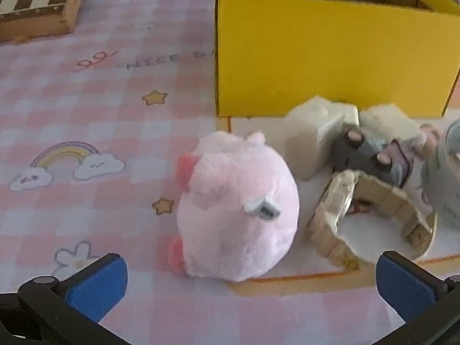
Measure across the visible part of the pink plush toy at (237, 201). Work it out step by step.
Actual span ~ 8.9 cm
Opposite edges: (235, 281), (240, 137)
Span in pixels = sqrt((240 - 235)**2 + (281 - 137)**2) = 144 px
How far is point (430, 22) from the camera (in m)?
0.29
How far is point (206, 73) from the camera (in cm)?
41.2
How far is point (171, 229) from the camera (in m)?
0.26
